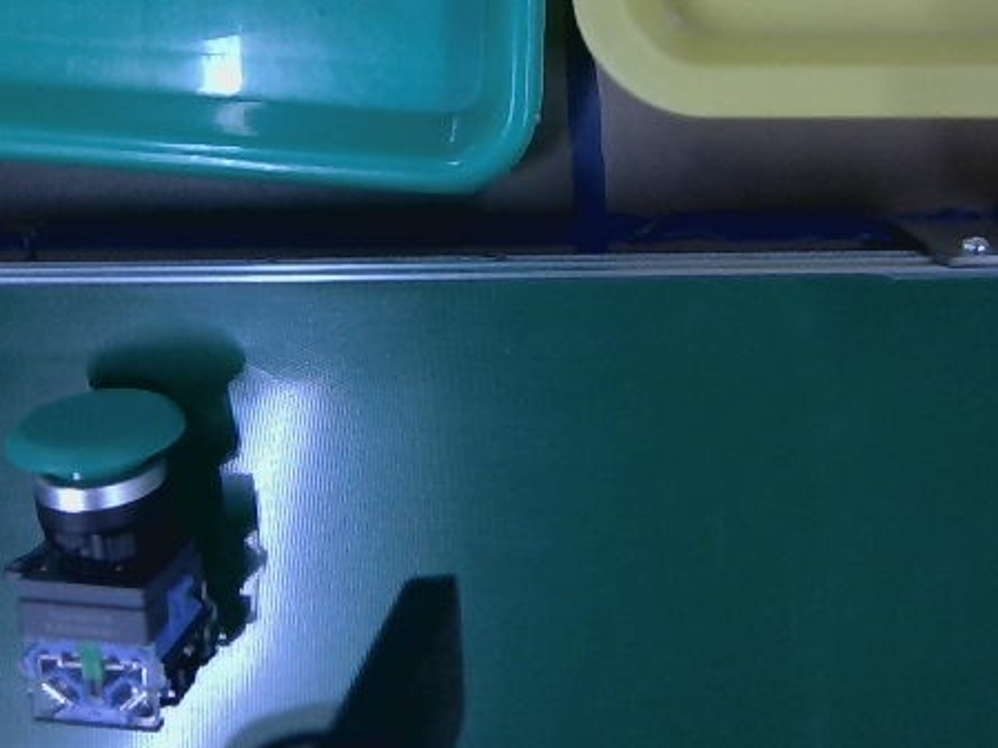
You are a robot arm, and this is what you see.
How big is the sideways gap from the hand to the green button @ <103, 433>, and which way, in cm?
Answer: From here, 14.5 centimeters left.
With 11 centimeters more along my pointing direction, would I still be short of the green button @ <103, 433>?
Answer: no
